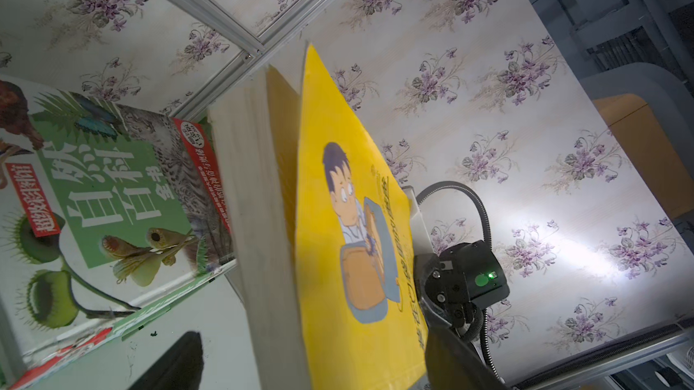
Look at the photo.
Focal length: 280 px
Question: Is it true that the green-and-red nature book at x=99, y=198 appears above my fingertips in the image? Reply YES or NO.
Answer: YES.

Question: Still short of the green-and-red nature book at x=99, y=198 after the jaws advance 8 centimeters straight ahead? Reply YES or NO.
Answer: YES.

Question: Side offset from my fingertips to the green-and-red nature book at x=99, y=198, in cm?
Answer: Left: 16.1 centimeters.

